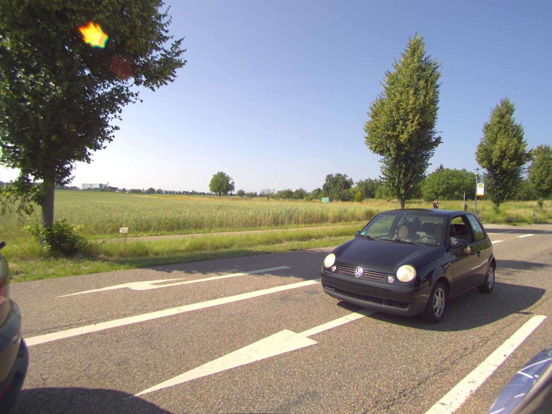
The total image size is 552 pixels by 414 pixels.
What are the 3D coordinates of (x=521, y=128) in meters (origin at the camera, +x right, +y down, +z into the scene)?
(23.16, -7.20, 34.04)

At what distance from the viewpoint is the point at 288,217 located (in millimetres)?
22365

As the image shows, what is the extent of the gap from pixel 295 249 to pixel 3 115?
8.47 metres

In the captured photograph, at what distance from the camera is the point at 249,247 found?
11.5 m

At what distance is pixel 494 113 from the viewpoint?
34.6 m

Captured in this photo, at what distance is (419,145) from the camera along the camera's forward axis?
2077 cm

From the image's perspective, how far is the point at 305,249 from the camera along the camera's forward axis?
11.2 meters

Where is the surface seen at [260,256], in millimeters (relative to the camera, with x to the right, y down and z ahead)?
(-437, 1333, 9595)

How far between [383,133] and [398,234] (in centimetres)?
1674

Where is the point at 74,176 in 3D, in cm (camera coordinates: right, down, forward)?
(-525, -77, 857)

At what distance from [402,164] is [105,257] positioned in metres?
17.1

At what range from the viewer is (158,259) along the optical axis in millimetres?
8411

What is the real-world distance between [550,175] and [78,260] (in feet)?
191

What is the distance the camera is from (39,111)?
733 cm

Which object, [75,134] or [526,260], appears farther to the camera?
[526,260]

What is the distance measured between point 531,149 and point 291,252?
3271 cm

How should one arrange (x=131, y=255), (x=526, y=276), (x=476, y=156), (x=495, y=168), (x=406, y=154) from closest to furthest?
(x=526, y=276) → (x=131, y=255) → (x=406, y=154) → (x=495, y=168) → (x=476, y=156)

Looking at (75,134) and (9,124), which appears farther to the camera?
(75,134)

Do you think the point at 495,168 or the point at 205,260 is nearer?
the point at 205,260

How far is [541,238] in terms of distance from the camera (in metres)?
16.5

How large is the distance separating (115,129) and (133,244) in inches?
130

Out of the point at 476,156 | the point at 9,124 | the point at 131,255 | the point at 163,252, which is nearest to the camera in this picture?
the point at 9,124

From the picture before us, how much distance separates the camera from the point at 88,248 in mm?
9132
